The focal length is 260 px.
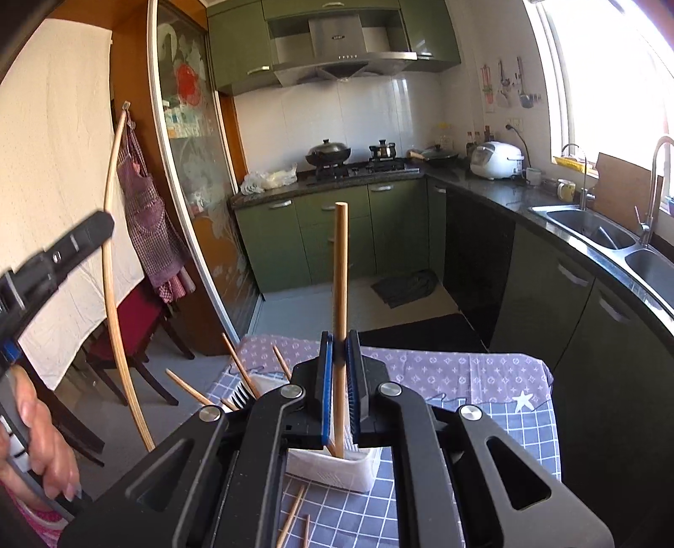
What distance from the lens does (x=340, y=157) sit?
5.314ft

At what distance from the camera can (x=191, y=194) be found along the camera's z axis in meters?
1.102

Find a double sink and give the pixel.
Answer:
[590, 228]

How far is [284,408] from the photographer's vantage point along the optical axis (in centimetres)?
7.2

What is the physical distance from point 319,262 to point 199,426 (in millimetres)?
1761

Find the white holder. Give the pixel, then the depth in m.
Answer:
[337,470], 0.178 m

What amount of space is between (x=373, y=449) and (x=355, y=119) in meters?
2.140

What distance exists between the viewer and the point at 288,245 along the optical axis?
172.7 centimetres

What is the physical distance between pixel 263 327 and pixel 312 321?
1.115 ft

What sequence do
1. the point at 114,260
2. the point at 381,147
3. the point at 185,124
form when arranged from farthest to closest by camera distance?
1. the point at 381,147
2. the point at 185,124
3. the point at 114,260

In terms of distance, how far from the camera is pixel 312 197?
1.564 metres

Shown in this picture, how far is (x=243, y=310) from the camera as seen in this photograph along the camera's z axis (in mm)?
1579

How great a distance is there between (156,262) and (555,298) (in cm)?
160.7

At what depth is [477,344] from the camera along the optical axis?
4.020ft

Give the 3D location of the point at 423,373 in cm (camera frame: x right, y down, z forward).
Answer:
(14.7, 15.8, 39.2)

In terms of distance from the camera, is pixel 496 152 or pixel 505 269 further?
pixel 496 152

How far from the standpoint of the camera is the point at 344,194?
156.8cm

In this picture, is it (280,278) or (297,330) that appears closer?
(297,330)

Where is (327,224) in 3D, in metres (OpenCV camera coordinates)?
(-0.044, -0.348, 1.662)
